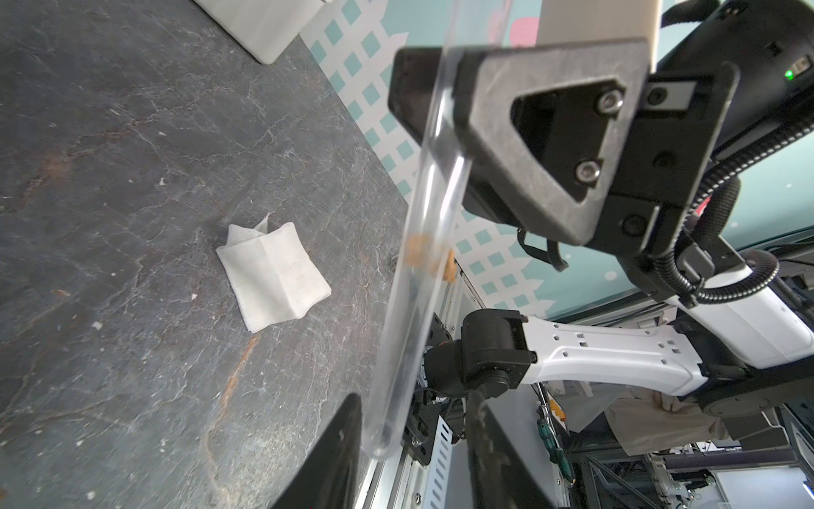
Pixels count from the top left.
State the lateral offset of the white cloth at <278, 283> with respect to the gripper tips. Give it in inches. 4.4 left
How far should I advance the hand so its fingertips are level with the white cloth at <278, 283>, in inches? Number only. 5.4
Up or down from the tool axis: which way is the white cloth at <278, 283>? down
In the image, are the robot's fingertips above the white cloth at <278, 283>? no
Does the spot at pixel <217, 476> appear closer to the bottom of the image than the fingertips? yes
